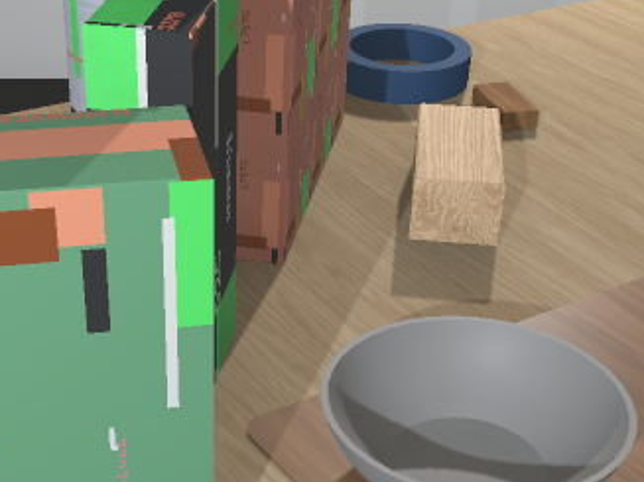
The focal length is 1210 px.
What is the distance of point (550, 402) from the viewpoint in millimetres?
532

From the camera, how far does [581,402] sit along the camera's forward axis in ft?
1.712

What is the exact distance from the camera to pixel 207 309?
1.316 feet

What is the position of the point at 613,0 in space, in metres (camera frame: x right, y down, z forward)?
(0.249, -0.204, 1.091)

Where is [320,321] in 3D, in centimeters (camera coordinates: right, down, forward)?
(-0.1, 4.1, 61.6)

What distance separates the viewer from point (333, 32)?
0.744 meters

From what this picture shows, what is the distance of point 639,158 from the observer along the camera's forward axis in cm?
80.7

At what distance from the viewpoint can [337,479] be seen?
505mm

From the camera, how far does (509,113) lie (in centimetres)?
83.1

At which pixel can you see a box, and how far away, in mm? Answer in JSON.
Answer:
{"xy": [58, 339], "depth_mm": 392}

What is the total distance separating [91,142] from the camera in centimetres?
39.7

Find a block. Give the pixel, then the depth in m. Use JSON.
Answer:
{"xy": [457, 176], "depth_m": 0.681}

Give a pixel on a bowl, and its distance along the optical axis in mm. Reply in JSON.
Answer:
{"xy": [477, 418], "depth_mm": 540}
